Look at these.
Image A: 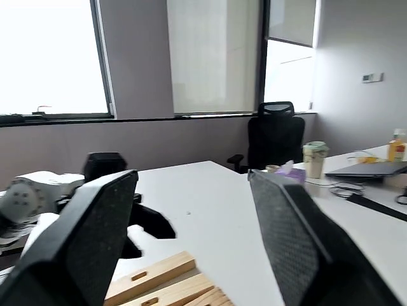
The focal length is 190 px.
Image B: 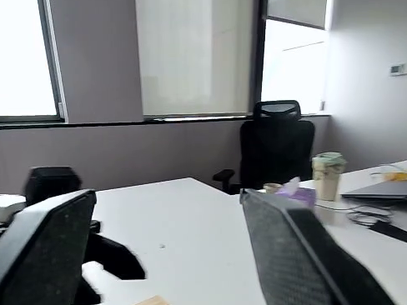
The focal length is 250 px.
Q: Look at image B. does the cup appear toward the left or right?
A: Right
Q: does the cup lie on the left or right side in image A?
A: Right
